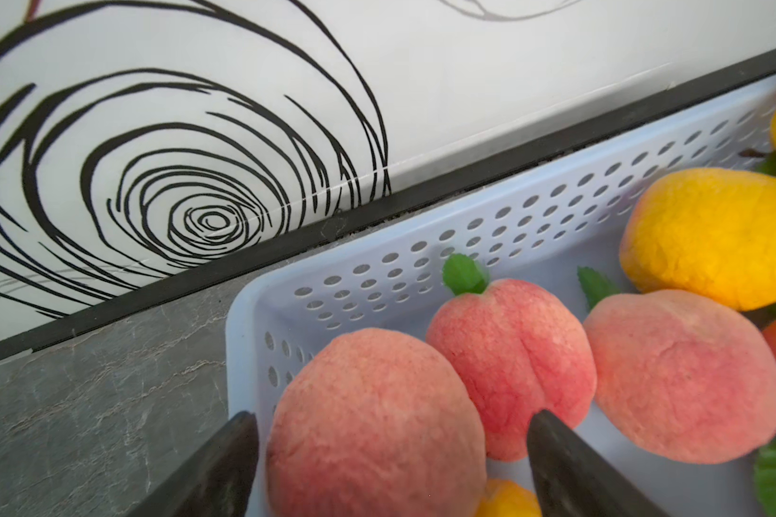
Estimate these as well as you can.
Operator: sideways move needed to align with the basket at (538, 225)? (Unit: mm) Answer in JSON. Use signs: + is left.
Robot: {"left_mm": -81}
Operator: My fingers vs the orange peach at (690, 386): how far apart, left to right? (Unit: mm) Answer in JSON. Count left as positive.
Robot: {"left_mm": -107}
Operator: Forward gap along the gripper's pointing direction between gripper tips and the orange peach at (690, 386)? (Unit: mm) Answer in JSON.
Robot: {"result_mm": 18}
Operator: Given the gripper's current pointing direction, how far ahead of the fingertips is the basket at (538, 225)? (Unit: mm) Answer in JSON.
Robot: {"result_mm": 99}
